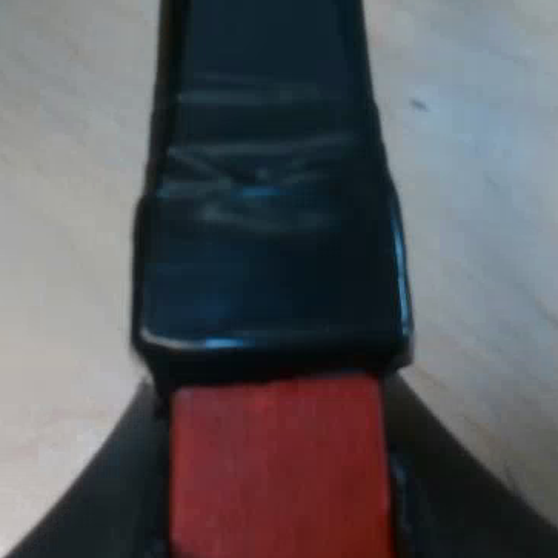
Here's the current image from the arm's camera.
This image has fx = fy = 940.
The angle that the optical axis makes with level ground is 75 deg.
